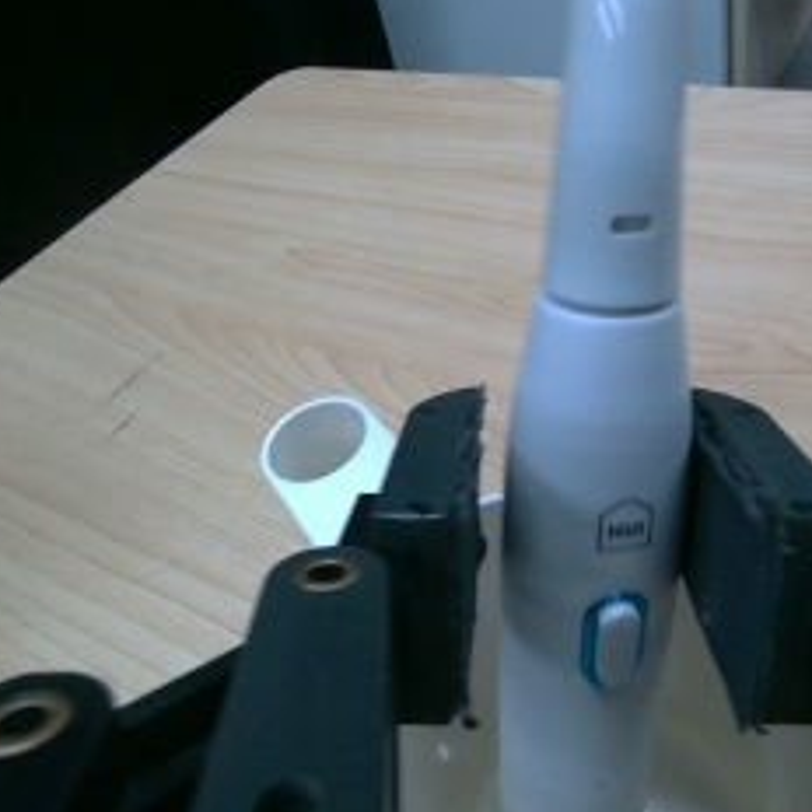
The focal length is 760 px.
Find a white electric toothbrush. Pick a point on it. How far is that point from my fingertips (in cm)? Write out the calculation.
Where the fingertips would meet: at (577, 446), depth ~ 11.2 cm
White electric toothbrush: at (603, 411), depth ~ 8.2 cm
Forward = object depth - fingertip depth = 8.2 - 11.2 = -3.0 cm
Right of the fingertips ~ 0.1 cm
Down from the fingertips ~ -0.6 cm
Straight-line distance = sqrt(forward**2 + right**2 + down**2) = sqrt((-3.0)**2 + 0.1**2 + (-0.6)**2) = 3.1 cm
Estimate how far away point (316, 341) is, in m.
0.32
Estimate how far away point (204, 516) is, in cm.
26.7
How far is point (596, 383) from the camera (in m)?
0.08
